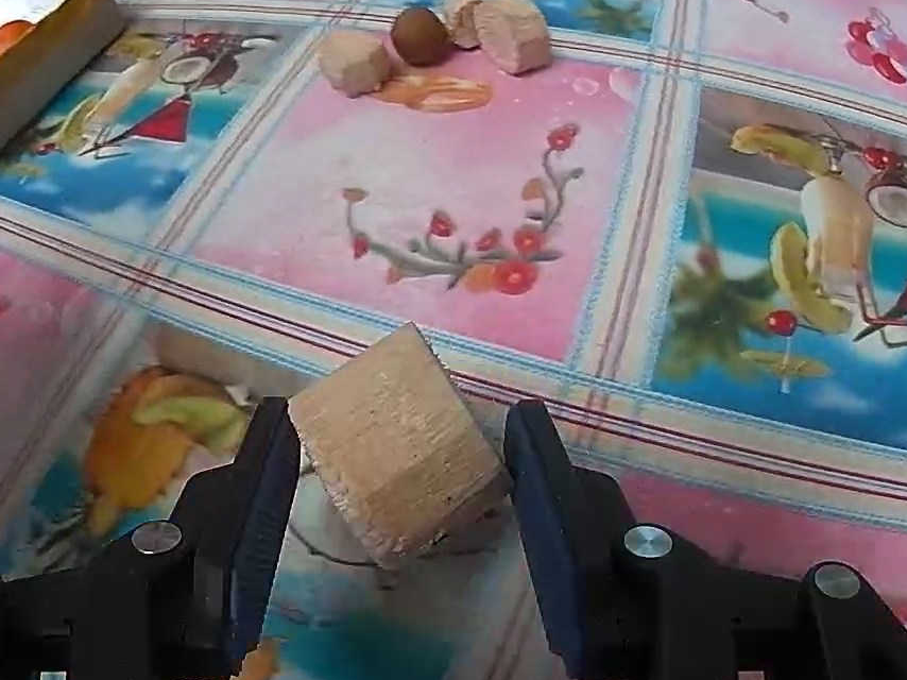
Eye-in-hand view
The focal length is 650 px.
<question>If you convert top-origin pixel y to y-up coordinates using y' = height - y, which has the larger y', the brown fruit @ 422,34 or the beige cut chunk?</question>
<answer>the brown fruit</answer>
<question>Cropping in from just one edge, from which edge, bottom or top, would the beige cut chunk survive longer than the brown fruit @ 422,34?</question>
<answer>top</answer>
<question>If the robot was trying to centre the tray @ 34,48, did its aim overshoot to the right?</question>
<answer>yes</answer>
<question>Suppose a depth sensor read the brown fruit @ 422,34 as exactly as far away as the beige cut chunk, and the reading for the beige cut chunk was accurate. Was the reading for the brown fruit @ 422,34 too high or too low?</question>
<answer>too low</answer>
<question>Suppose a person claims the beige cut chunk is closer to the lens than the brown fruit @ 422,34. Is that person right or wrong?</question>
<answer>right</answer>
